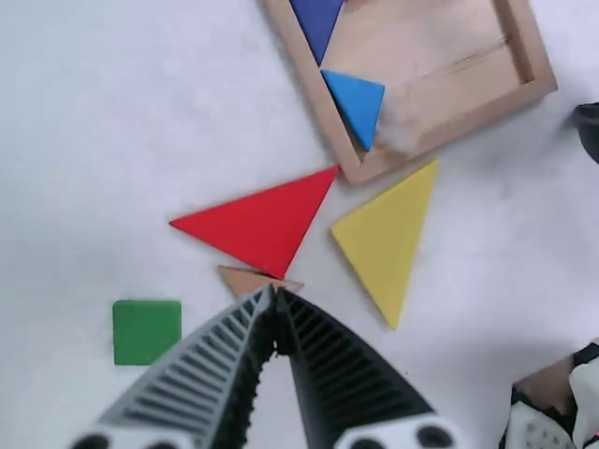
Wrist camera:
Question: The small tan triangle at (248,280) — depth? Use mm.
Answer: 239 mm from the camera.

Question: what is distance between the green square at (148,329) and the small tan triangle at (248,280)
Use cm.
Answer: Roughly 6.1 cm in a straight line.

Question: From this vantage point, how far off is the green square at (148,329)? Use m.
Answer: Roughly 0.234 m.

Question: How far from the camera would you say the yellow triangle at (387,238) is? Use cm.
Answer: Approximately 23.3 cm.

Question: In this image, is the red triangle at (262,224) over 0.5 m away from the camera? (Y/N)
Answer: N

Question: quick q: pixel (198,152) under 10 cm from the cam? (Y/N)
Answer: N

